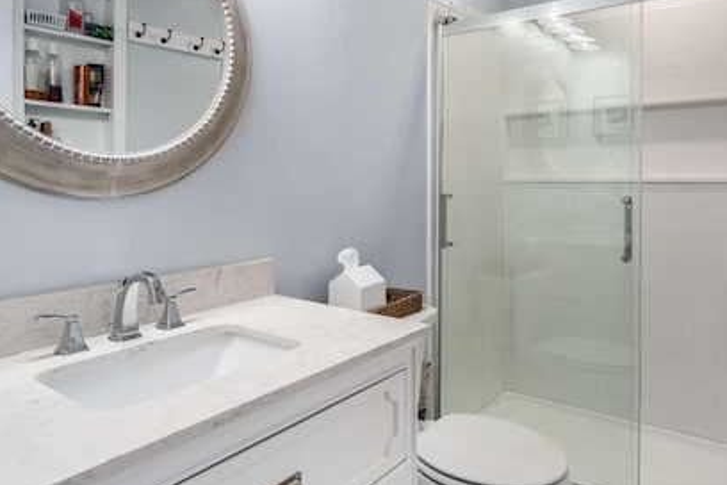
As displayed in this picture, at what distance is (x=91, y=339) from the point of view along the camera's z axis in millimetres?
1178

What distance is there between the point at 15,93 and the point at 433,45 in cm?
153

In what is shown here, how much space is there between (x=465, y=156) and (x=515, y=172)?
9.7 inches

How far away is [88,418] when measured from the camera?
2.59 ft

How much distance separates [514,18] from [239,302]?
1.57 m

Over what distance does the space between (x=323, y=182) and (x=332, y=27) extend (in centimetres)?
52

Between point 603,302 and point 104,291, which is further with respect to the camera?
point 603,302

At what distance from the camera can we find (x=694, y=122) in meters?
2.11

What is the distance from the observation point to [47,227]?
114 cm

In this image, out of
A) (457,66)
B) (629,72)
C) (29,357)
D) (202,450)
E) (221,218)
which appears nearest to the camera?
(202,450)

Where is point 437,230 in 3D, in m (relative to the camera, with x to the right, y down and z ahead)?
(0.33, -0.06, 2.22)

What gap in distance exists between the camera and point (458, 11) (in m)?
2.21

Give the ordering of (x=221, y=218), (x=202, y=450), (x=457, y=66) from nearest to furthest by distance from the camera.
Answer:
(x=202, y=450) < (x=221, y=218) < (x=457, y=66)

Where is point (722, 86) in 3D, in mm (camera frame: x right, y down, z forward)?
(1580, -682, 2013)

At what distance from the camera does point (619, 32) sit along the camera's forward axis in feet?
5.87

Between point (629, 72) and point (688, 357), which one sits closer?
point (629, 72)

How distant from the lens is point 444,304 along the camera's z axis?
230 centimetres

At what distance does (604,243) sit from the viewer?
1.97 metres

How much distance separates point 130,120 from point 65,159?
0.17 meters

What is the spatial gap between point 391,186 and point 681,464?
1.68m

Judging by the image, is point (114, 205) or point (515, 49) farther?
point (515, 49)

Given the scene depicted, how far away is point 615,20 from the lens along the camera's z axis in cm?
178

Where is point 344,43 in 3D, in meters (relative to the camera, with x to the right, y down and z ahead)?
(-0.06, -0.69, 1.71)
